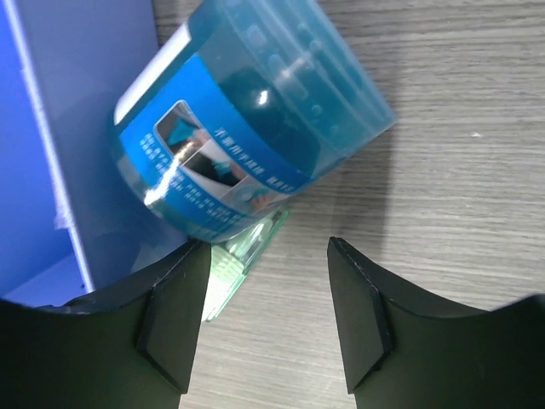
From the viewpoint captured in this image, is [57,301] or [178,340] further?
[57,301]

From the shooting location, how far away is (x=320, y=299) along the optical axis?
0.170 metres

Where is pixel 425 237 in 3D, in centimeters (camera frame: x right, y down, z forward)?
(6.7, 1.5, 14.6)

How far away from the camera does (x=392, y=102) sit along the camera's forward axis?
132mm

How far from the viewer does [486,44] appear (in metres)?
0.118

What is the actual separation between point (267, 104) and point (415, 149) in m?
0.080

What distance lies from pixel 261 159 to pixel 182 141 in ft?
0.071

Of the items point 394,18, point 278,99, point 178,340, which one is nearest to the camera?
point 278,99

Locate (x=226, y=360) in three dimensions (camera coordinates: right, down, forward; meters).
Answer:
(-0.029, 0.095, 0.202)

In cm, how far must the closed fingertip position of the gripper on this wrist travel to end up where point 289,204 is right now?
2.2

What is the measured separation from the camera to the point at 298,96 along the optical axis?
8.0cm

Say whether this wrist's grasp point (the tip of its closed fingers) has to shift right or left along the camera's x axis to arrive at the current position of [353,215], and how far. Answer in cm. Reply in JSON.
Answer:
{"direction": "right", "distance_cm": 3.9}

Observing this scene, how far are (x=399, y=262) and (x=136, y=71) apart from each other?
141 millimetres

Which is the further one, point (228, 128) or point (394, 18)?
point (394, 18)

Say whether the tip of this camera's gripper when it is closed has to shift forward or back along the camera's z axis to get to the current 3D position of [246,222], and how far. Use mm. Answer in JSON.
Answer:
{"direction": "back", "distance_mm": 43}

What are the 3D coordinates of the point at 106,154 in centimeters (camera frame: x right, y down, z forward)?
(-6.2, -1.8, 12.3)

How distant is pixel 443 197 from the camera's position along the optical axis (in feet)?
0.455

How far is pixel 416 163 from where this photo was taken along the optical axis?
0.137 metres

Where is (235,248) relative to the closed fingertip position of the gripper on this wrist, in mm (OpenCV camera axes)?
(-15, 3, 10)

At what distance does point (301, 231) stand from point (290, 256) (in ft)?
0.051

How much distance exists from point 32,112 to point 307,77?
6.48 inches

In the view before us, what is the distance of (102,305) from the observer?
2.82 inches

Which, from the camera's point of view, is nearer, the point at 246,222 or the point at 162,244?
the point at 246,222

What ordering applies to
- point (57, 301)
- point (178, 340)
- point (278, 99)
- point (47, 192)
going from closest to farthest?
point (278, 99), point (178, 340), point (57, 301), point (47, 192)

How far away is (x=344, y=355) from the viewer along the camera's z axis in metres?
0.116

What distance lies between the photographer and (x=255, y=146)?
0.281 ft
